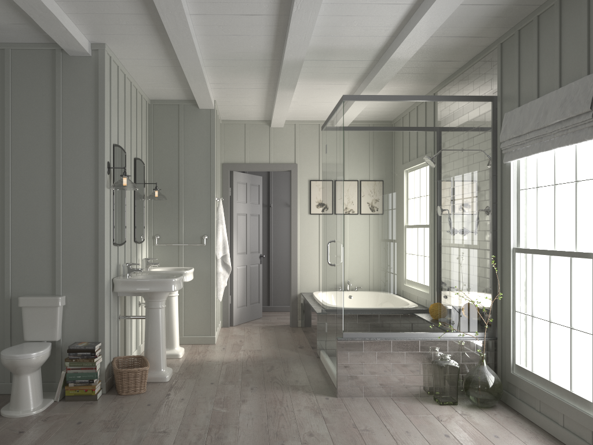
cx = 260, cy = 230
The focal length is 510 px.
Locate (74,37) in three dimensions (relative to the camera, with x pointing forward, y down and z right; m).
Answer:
(3.69, -1.39, -1.34)

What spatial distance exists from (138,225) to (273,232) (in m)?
3.32

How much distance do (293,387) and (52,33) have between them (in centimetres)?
326

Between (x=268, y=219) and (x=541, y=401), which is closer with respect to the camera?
(x=541, y=401)

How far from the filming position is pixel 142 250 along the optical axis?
5.44m

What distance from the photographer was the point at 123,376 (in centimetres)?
400

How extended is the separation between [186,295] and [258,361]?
1.25 metres

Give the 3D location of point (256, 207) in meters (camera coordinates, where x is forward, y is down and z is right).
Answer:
(7.46, -0.34, -0.06)

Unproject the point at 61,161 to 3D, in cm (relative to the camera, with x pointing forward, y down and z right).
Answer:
(406, -55, -158)

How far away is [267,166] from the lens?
6863 mm

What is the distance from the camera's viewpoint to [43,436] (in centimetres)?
322

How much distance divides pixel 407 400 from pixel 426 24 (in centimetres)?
273

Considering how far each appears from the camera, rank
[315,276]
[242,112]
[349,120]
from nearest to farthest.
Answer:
[349,120]
[242,112]
[315,276]

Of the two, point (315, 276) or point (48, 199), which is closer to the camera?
point (48, 199)

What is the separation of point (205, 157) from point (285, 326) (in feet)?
8.44

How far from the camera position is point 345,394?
3973mm

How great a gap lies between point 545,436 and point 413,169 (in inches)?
80.2

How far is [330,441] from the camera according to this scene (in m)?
3.16

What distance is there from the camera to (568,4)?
3.10 metres

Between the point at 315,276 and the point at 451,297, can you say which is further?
the point at 315,276

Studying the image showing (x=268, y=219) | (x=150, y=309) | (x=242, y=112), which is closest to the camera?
(x=150, y=309)

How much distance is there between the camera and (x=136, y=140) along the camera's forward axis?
17.1 ft

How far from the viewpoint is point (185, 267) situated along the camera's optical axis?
5527mm
